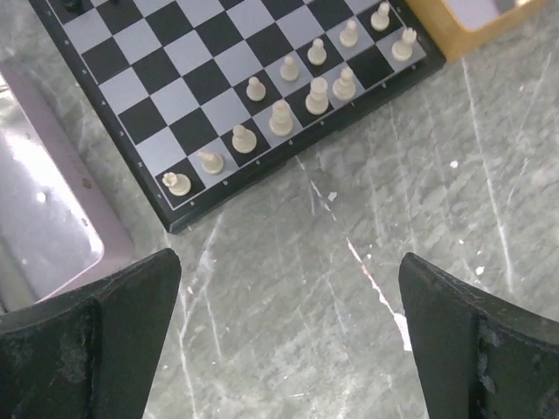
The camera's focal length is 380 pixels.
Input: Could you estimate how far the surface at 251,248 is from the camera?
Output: Estimated at 12.8 in.
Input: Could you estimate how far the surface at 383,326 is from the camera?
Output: Estimated at 12.3 in.
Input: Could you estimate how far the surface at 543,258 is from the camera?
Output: Estimated at 12.3 in.
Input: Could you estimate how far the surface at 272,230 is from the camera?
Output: Estimated at 12.8 in.
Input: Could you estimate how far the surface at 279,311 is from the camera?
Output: Estimated at 12.5 in.
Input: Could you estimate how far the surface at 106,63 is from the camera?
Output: Estimated at 13.1 in.
